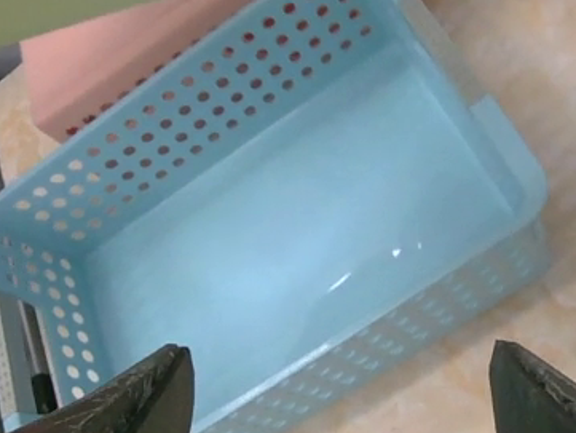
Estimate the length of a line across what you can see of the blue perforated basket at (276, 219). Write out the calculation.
Real span ≈ 29.2 cm
Opposite edges: (7, 425), (474, 80)
Span in pixels = √((474 − 7)² + (425 − 80)²) = 581 px
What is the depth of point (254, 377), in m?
0.407
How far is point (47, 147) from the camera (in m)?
0.560
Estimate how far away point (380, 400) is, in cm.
37.0
